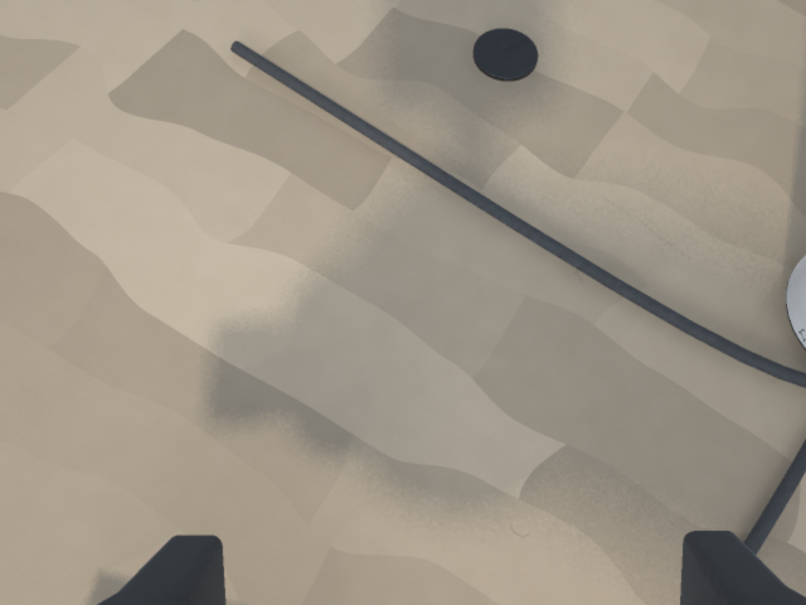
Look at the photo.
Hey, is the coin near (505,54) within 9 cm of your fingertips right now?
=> no
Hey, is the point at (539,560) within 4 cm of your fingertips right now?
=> no
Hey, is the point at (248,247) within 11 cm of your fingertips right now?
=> no
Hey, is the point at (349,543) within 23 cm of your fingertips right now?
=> yes
